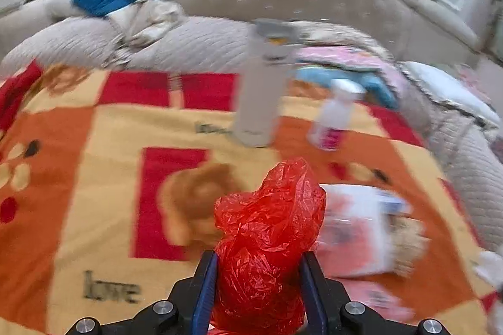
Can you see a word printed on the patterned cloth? Yes, it says "love".
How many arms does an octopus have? Eight arms.
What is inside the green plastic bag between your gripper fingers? The plastic bag between my gripper fingers is red, not green, and I can't tell what is inside it.
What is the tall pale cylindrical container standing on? It is standing on the orange, yellow and red patterned cloth.
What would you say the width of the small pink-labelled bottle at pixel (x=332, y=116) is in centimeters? Roughly 5 centimeters.
